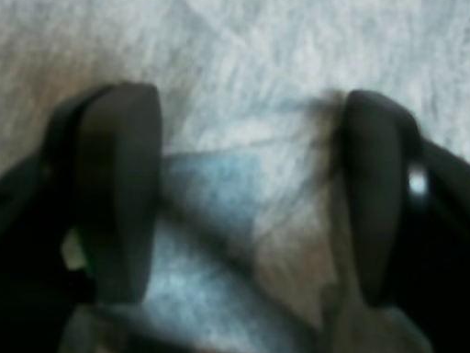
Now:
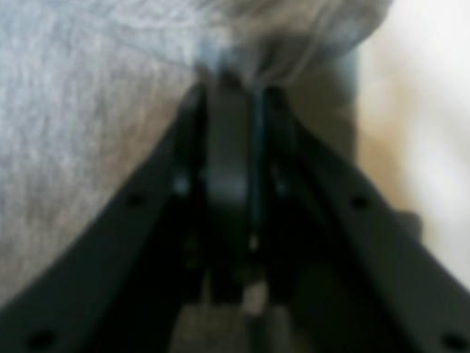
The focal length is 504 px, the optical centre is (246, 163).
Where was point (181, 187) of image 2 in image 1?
on the gripper
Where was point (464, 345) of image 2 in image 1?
on the gripper
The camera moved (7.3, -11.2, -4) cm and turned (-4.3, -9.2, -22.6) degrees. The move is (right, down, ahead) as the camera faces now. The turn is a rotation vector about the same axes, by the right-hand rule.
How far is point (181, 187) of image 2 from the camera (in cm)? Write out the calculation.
In image 1: it moves with the camera, so can't triangulate
Depth by eye ≈ 8.8 cm
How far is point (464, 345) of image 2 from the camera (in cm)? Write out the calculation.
In image 1: it moves with the camera, so can't triangulate
Depth by eye ≈ 5.7 cm
